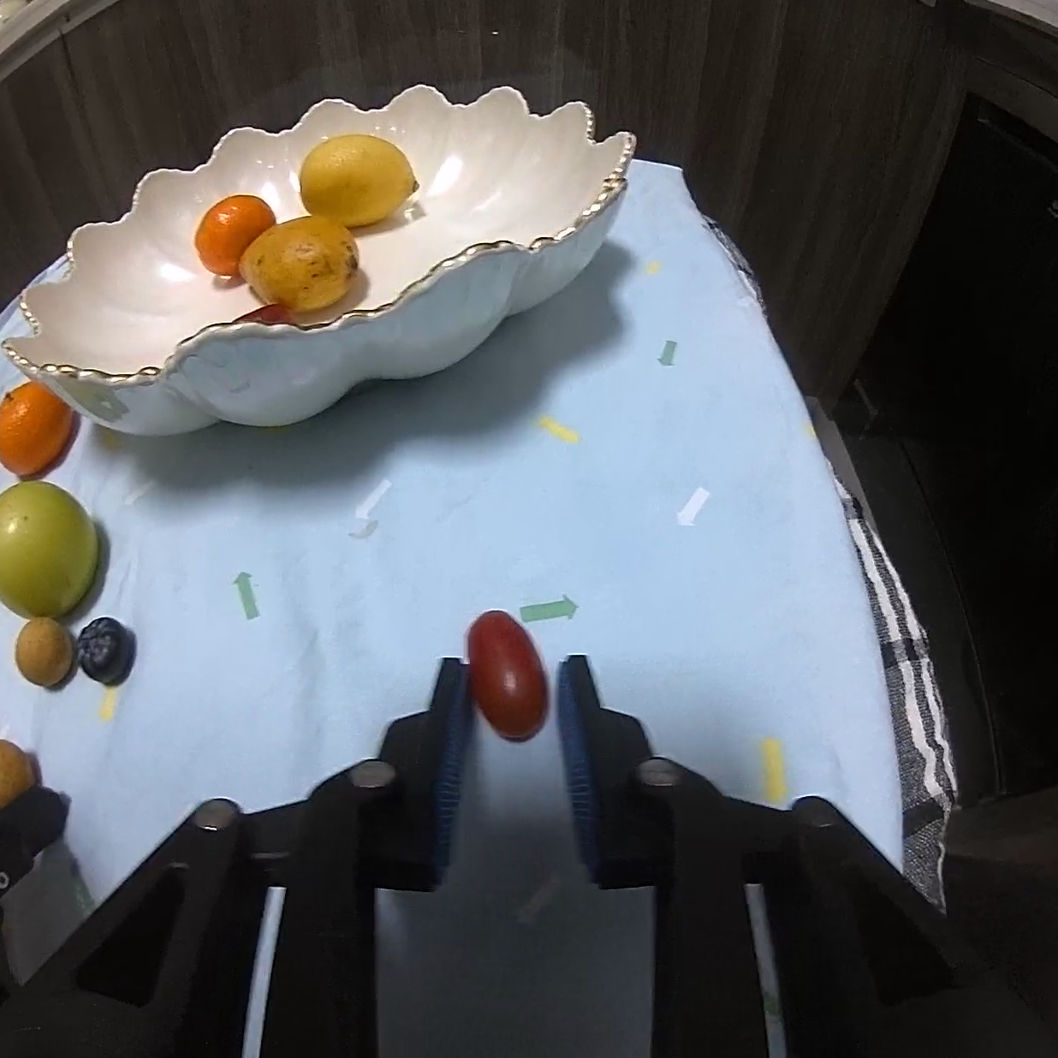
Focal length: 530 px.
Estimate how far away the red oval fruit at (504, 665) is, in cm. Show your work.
Physical size ≈ 3.2 cm
Edges: (493, 610), (519, 740)
Size in the image = sqrt((519 - 493)^2 + (740 - 610)^2) = 133 px
Distance = focal length * physical size / size in the image = 530 * 3.2 / 133 = 12.8 cm
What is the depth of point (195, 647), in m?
0.135
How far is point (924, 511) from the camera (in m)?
0.499
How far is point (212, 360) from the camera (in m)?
0.105
